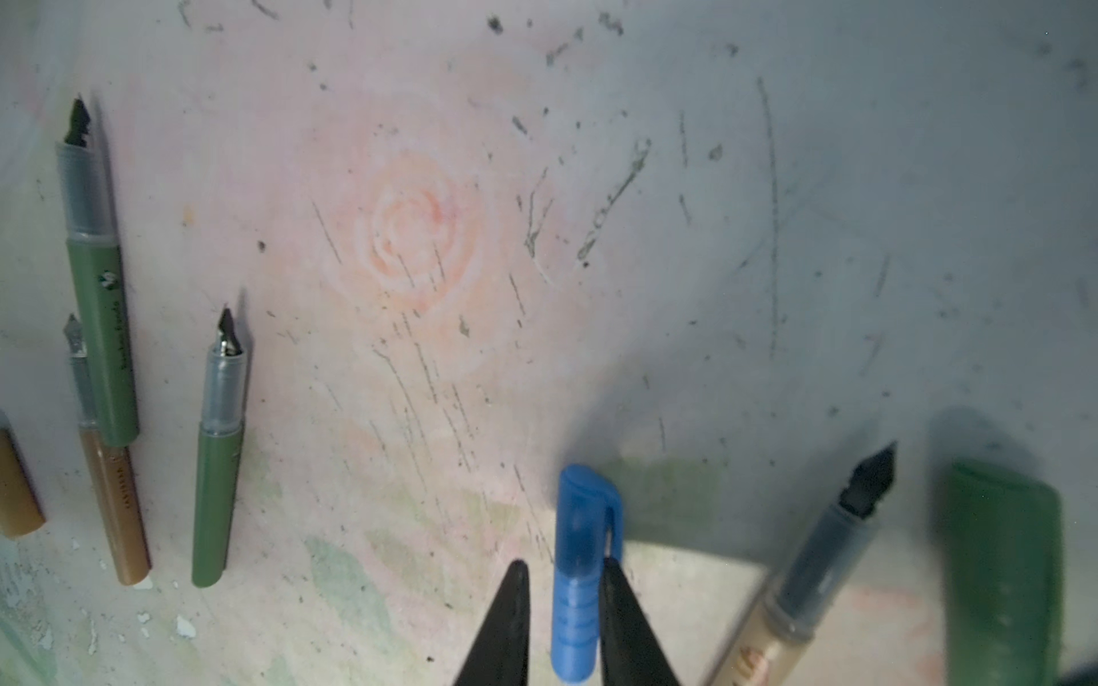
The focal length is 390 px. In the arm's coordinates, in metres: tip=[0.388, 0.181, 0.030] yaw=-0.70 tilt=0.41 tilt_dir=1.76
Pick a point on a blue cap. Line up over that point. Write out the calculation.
Blue cap: at (589, 501)
Going straight down, the gripper lands at: (561, 565)
Error right in the picture ≈ 0.006 m
Error up in the picture ≈ 0.016 m
Picture right, in the arm's axes = (cos(yaw), sin(yaw)) = (cos(-0.70), sin(-0.70)) = (0.765, -0.644)
Picture up, in the arm's axes = (-sin(yaw), cos(yaw)) = (0.644, 0.765)
Move = error right * picture right + error up * picture up = 0.006 * (0.765, -0.644) + 0.016 * (0.644, 0.765) = (0.015, 0.008) m
Goal = tip + move = (0.388, 0.181) + (0.015, 0.008) = (0.403, 0.189) m
Distance to move = sqrt(0.015^2 + 0.008^2) = 0.017 m
Lined up before moving (within 0.02 m)? 0.017 < 0.02, so yes
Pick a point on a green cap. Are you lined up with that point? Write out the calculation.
Green cap: at (1004, 532)
Going straight down, the gripper lands at: (561, 565)
Error right in the picture ≈ 0.083 m
Error up in the picture ≈ 0.026 m
Picture right, in the arm's axes = (cos(yaw), sin(yaw)) = (cos(-0.70), sin(-0.70)) = (0.765, -0.644)
Picture up, in the arm's axes = (-sin(yaw), cos(yaw)) = (0.644, 0.765)
Move = error right * picture right + error up * picture up = 0.083 * (0.765, -0.644) + 0.026 * (0.644, 0.765) = (0.080, -0.034) m
Goal = tip + move = (0.388, 0.181) + (0.080, -0.034) = (0.468, 0.147) m
Distance to move = sqrt(0.080^2 + (-0.034)^2) = 0.087 m
Lined up (within 0.02 m)? 0.087 >= 0.02, so no
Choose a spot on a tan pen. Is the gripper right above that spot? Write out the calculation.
Tan pen: at (108, 461)
Going straight down, the gripper lands at: (561, 565)
Error right in the picture ≈ -0.206 m
Error up in the picture ≈ -0.007 m (as if seen from straight overhead; perspective puts the point's pixel above the landing spot)
Picture right, in the arm's axes = (cos(yaw), sin(yaw)) = (cos(-0.70), sin(-0.70)) = (0.765, -0.644)
Picture up, in the arm's axes = (-sin(yaw), cos(yaw)) = (0.644, 0.765)
Move = error right * picture right + error up * picture up = -0.206 * (0.765, -0.644) + (-0.007) * (0.644, 0.765) = (-0.162, 0.127) m
Goal = tip + move = (0.388, 0.181) + (-0.162, 0.127) = (0.226, 0.308) m
Distance to move = sqrt((-0.162)^2 + 0.127^2) = 0.206 m
Lined up (within 0.02 m)? 0.206 >= 0.02, so no
